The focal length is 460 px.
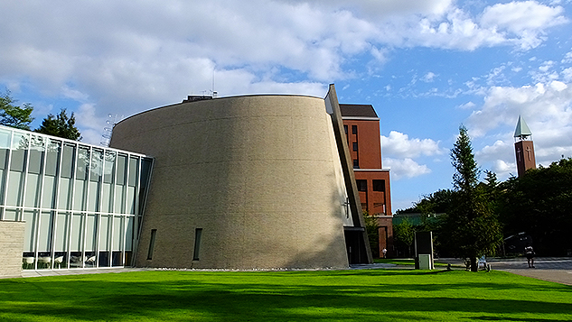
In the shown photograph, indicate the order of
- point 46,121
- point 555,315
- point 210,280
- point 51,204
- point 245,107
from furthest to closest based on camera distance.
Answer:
1. point 46,121
2. point 245,107
3. point 51,204
4. point 210,280
5. point 555,315

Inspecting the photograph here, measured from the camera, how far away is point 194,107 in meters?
33.2

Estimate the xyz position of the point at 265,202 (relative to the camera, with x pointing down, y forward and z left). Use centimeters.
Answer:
(266, 2924, 133)

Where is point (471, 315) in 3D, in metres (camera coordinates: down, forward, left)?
(3.39, 10.07, -4.06)

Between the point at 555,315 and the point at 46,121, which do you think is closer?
the point at 555,315

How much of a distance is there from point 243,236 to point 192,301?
16.7m

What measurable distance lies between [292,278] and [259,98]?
50.0 feet

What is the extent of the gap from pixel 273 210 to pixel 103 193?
11.3 metres

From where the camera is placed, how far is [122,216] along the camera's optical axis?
3100 cm

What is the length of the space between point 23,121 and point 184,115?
2375 centimetres

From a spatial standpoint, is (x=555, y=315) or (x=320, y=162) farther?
(x=320, y=162)

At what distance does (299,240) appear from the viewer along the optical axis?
94.1 feet

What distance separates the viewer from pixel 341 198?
3161 centimetres

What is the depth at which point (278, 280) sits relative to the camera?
19.0m

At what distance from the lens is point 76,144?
27999 millimetres

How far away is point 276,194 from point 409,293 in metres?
15.8

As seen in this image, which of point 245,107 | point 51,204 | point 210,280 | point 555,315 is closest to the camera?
point 555,315

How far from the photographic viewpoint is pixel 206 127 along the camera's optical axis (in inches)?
1262

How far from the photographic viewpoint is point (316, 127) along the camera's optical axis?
32.0 m

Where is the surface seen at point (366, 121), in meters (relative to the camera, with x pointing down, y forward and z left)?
(-5.57, 64.18, -11.27)

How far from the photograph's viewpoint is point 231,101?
32.3 metres

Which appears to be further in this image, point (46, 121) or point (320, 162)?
point (46, 121)

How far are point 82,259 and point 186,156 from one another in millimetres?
9322
